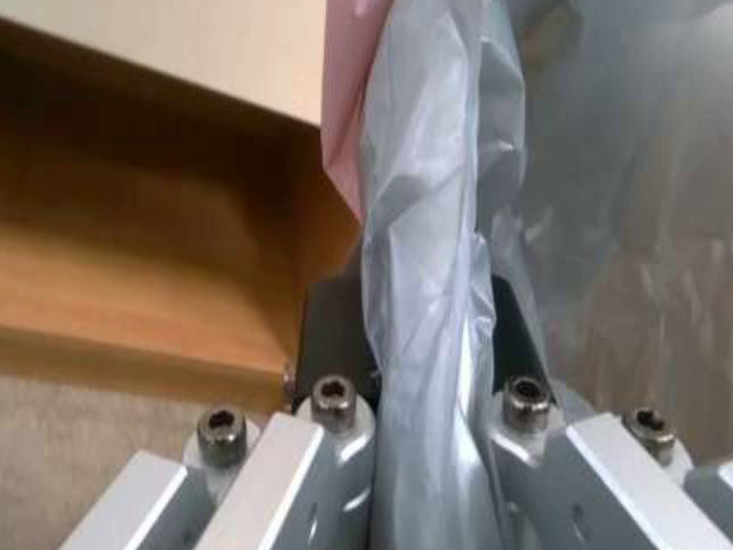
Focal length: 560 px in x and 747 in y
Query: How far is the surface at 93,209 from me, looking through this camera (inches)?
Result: 21.1 inches.
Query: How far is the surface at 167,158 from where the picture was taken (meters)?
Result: 0.626 meters.
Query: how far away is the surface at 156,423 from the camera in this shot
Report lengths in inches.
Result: 20.6 inches.
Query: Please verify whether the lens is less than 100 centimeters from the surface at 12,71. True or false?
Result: True.
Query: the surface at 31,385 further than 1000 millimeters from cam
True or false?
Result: False.
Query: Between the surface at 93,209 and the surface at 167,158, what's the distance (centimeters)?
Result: 11.1 centimeters.
